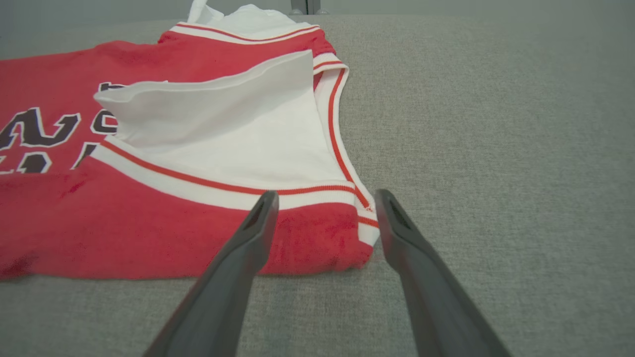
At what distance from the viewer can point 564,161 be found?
162mm

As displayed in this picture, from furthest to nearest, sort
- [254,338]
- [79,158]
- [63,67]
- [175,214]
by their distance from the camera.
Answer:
[63,67] > [79,158] > [175,214] > [254,338]

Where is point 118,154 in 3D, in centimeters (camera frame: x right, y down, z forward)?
(-12.6, -1.5, 15.3)

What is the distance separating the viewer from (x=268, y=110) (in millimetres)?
179

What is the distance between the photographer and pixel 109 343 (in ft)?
0.383

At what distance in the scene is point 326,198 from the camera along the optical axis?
13.7 centimetres

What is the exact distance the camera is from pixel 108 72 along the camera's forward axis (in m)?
0.223

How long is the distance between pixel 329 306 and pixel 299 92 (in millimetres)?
146

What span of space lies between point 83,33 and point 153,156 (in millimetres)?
312

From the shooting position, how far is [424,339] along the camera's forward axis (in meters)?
0.062

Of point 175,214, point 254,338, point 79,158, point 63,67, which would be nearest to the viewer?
point 254,338

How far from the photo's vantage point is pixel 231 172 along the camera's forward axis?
0.154m

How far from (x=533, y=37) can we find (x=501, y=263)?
28.3cm

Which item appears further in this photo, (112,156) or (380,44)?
(380,44)

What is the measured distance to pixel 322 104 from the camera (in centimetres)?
19.0

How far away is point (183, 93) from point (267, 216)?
10.4 centimetres

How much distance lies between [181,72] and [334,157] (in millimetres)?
164

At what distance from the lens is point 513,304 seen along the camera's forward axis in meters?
0.119

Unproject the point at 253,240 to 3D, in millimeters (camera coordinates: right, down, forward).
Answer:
(-21, 21, 81)

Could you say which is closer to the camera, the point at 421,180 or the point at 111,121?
the point at 421,180

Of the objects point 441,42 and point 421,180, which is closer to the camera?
point 421,180

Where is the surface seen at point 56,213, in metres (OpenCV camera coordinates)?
(-0.151, 0.021, 0.135)

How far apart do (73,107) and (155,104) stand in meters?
0.128
